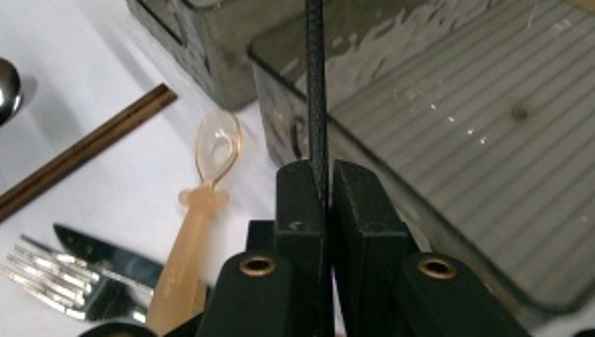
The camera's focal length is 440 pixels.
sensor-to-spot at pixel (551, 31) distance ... 29.6 cm
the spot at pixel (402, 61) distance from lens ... 28.7 cm
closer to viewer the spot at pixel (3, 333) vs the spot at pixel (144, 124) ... the spot at pixel (3, 333)
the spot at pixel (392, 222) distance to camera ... 7.5 cm
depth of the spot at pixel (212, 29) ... 21.7 cm
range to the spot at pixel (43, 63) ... 31.4 cm
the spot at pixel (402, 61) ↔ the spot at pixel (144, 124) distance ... 17.1 cm
